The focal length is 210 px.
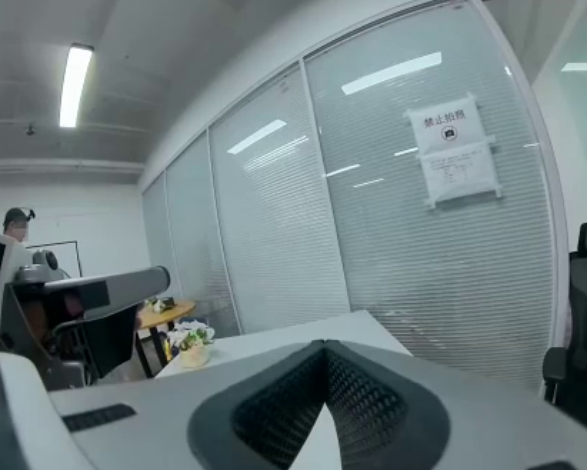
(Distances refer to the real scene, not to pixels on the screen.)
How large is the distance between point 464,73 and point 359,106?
1.954 ft

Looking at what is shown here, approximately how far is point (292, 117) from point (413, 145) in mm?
831

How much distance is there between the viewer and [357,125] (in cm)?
110.3

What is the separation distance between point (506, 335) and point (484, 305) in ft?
0.71

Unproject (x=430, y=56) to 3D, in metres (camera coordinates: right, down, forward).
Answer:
(0.689, -0.963, 0.808)

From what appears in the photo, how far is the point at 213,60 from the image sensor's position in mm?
1938

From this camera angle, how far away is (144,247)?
3405mm

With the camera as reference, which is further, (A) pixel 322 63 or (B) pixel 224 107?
(B) pixel 224 107

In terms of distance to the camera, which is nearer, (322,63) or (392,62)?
(392,62)

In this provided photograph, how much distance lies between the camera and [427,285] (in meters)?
0.94

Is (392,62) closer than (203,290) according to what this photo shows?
Yes

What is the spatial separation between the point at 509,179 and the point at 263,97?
169.2cm

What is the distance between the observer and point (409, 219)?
3.228ft

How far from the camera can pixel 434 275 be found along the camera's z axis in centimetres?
92.2

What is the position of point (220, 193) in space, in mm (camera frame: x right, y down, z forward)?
(-661, -373, 1919)

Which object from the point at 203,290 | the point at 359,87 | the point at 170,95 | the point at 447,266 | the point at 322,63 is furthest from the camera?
the point at 170,95

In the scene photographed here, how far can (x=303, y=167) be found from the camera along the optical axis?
4.420ft

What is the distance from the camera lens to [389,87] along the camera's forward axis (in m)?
0.97

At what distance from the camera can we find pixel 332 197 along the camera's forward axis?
124.2 centimetres

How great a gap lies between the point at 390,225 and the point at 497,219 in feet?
1.73

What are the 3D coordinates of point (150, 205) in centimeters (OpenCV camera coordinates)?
(-227.6, -47.6, 317.1)

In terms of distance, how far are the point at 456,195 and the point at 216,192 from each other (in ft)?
6.13

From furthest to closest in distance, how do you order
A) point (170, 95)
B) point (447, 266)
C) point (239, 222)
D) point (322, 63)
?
point (170, 95) > point (239, 222) > point (322, 63) > point (447, 266)
